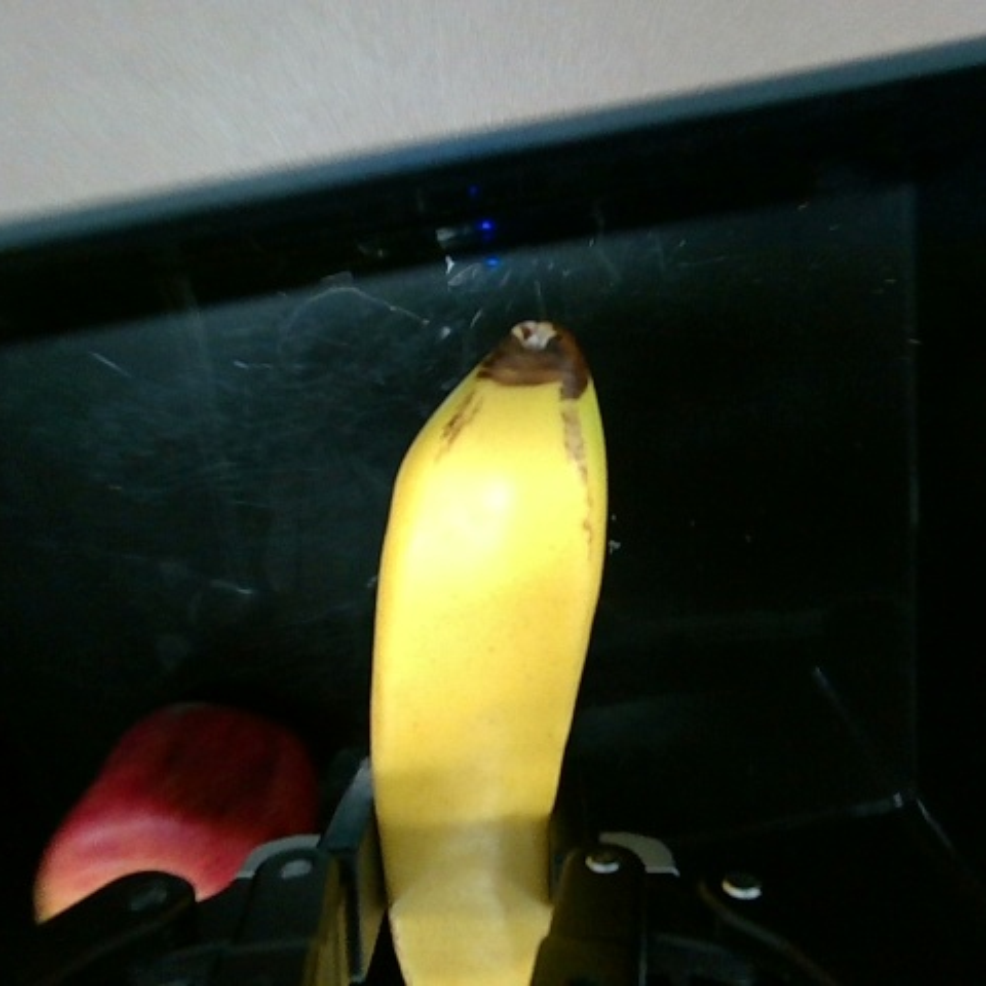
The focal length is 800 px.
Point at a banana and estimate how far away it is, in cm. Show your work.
Pixel: (489, 574)
Opposite edges: (374, 638), (579, 668)
Span in the image = √((579 - 374)² + (668 - 638)²) = 207 px
Physical span ≈ 3.6 cm
Distance = focal length · physical span / span in the image = 800 · 3.6 / 207 = 13.9 cm
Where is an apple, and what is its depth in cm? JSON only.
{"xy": [208, 781], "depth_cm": 21.5}
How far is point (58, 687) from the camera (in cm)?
25.7
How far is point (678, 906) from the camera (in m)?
0.113
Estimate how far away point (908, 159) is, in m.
0.208
